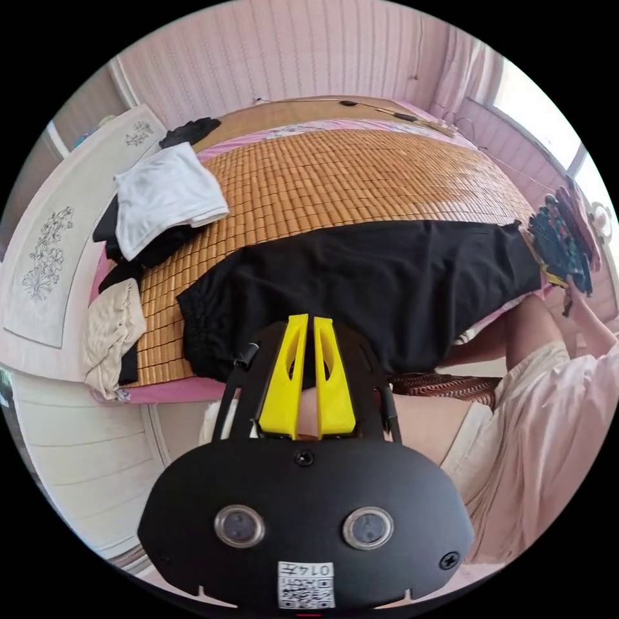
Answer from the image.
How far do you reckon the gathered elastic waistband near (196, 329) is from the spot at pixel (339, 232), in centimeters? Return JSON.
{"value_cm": 30.2}
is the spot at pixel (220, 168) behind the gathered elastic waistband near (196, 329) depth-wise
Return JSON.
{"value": true}
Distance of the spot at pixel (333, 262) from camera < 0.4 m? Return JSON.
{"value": true}
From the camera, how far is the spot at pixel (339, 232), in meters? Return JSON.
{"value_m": 0.318}
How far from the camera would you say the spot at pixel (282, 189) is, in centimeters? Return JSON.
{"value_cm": 39.6}
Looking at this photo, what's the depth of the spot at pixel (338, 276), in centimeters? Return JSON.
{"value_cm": 29.1}
